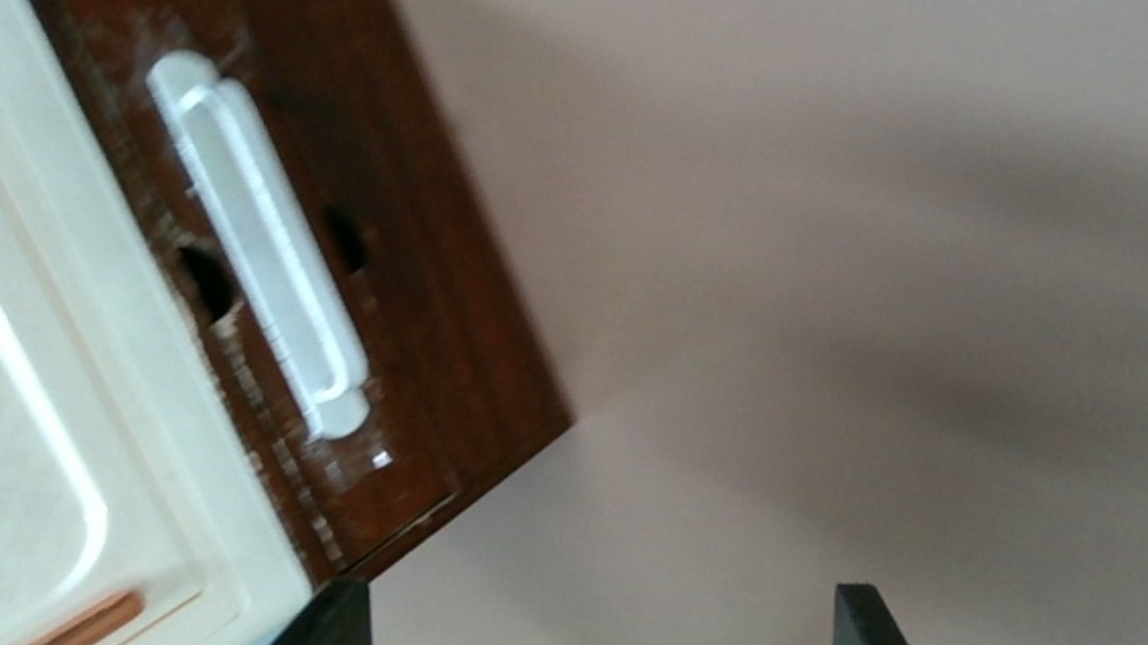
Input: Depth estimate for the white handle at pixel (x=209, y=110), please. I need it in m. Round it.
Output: roughly 0.39 m
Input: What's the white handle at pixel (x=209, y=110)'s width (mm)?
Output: roughly 40 mm
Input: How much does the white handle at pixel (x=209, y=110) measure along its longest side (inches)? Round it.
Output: roughly 8 in
